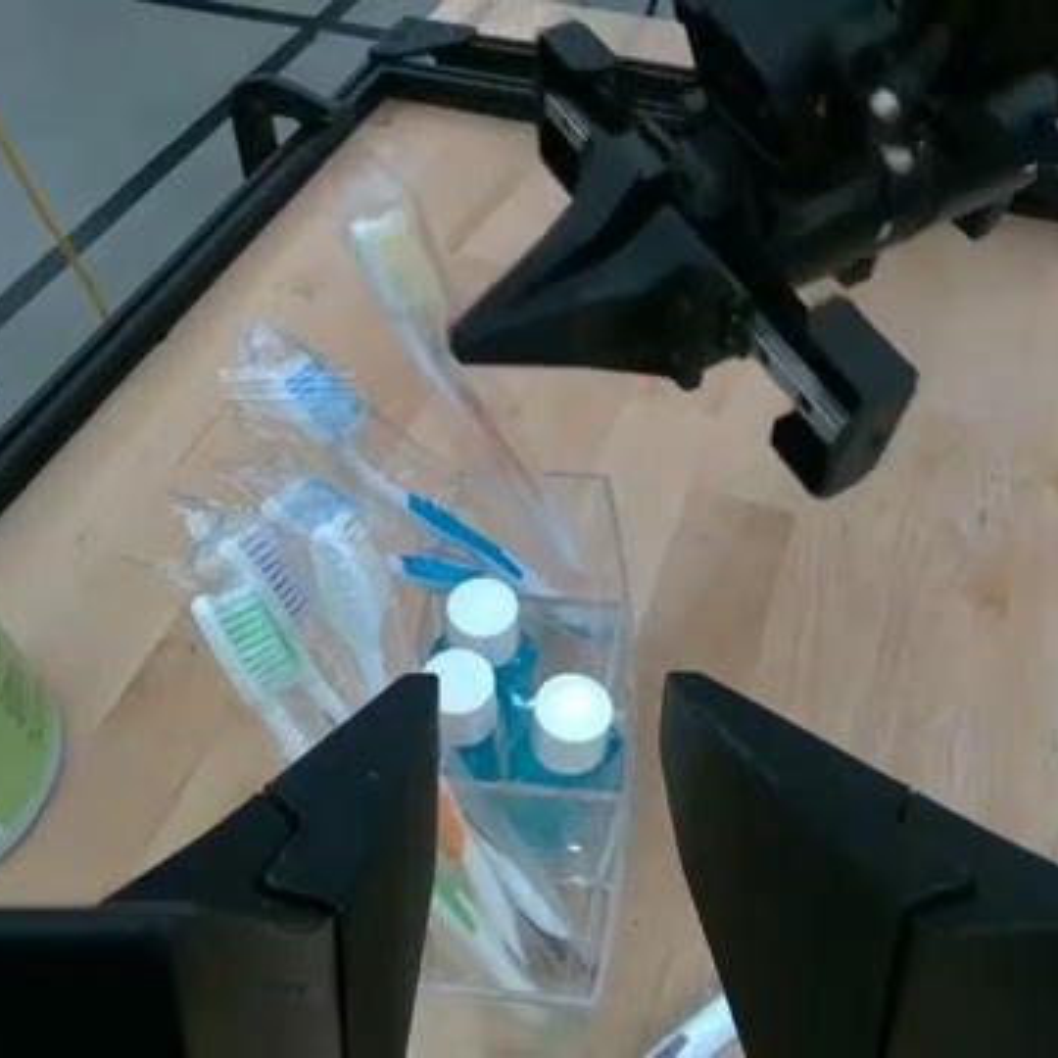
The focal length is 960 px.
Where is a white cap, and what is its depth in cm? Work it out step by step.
Position in the image: (571, 700)
Endpoints: (573, 674), (573, 774)
Apparent size = 774 − 674 = 100 px
Actual size ≈ 2.8 cm
Distance = focal length × actual size ÷ apparent size = 960 × 2.8 ÷ 100 = 26.9 cm
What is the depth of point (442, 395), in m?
0.49
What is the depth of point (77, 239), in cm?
210.3
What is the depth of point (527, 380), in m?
0.49
